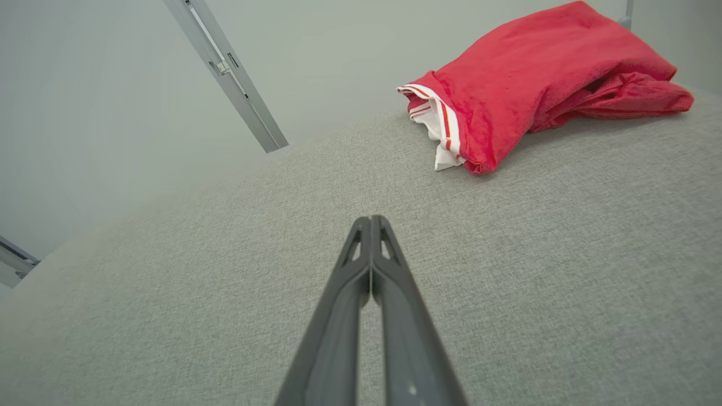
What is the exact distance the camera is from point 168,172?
0.830m

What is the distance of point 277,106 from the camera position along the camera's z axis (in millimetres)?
748

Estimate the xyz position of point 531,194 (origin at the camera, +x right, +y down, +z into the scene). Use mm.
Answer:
(128, -5, 206)

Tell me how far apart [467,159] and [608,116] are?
131mm

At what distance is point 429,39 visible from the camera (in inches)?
26.78

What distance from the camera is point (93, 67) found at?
63.6 cm

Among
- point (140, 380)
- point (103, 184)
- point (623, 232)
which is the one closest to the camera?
point (623, 232)

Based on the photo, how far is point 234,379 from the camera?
184 millimetres

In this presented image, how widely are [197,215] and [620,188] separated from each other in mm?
434

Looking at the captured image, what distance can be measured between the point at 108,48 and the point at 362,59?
0.594 metres

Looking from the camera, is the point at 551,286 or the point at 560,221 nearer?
the point at 551,286

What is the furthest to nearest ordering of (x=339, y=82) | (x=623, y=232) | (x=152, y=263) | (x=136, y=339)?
(x=339, y=82) → (x=152, y=263) → (x=136, y=339) → (x=623, y=232)

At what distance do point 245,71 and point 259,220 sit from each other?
546 mm

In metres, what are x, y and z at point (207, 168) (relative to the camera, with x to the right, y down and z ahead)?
(-0.455, -0.100, 0.832)

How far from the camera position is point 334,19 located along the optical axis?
0.635 m

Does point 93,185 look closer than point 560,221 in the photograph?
No

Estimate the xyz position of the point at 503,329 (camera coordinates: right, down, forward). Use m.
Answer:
(0.080, 0.071, 0.152)

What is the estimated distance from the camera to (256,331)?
20.2 centimetres

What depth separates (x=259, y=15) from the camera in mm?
617

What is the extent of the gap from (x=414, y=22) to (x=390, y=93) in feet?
0.565

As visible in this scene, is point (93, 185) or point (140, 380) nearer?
point (140, 380)

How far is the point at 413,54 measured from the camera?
0.698 meters

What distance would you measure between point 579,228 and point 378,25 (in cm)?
65.0
